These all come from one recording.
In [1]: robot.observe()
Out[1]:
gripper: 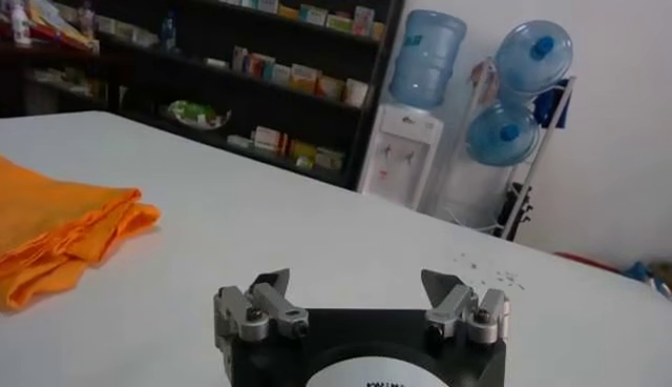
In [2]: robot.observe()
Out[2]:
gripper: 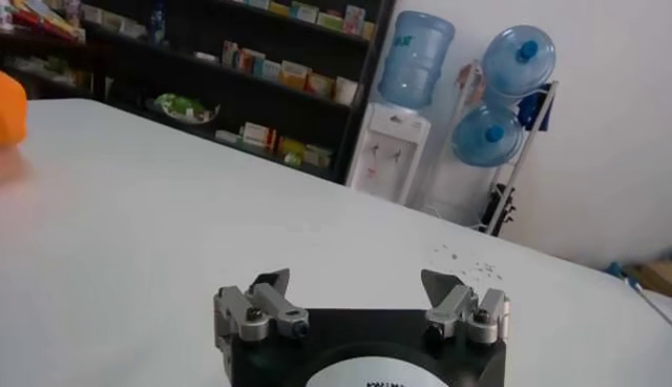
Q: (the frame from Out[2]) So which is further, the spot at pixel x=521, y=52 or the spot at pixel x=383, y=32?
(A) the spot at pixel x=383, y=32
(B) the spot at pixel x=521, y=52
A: (A)
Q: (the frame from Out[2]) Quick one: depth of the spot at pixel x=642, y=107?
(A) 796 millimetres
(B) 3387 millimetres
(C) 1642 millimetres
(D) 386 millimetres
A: (C)
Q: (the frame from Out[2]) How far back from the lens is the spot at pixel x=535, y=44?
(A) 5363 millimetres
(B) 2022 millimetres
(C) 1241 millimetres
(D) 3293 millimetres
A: (C)
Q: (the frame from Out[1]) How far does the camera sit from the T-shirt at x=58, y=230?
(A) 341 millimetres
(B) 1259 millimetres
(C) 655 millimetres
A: (A)
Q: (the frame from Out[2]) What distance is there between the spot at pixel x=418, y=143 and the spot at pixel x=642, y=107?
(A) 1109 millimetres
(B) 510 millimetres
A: (A)
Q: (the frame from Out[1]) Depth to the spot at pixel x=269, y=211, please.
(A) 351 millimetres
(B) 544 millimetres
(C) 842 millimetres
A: (B)
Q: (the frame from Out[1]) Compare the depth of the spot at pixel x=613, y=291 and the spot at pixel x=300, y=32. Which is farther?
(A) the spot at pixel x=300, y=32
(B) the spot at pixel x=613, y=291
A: (A)
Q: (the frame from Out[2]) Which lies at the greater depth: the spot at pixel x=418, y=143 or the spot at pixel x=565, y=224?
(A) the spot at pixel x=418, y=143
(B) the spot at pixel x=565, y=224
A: (B)
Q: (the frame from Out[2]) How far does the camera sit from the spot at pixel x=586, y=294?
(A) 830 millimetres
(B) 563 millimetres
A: (B)
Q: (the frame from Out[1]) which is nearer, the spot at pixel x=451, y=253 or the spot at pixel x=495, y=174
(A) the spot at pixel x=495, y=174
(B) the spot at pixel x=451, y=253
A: (B)
